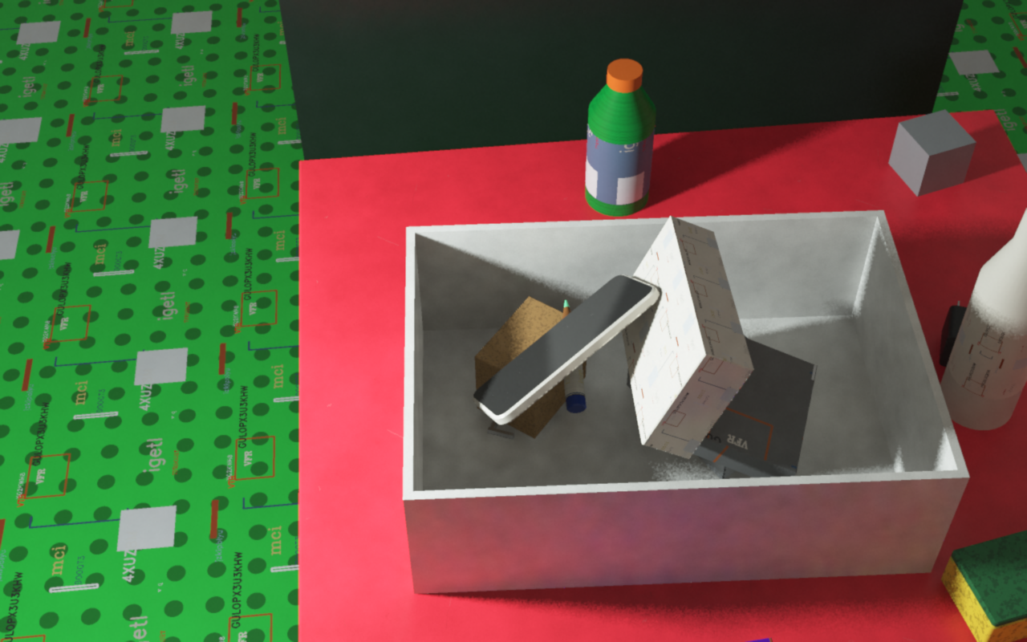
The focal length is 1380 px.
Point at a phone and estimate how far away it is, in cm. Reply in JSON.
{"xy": [564, 347], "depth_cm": 99.5}
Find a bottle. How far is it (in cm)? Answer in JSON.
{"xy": [620, 143], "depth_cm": 120.1}
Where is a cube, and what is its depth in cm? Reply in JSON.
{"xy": [931, 152], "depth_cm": 124.7}
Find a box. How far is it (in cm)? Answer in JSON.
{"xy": [764, 416], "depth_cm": 97.7}
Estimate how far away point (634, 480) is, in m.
1.066
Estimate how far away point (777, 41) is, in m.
1.458
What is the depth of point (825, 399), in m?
1.118
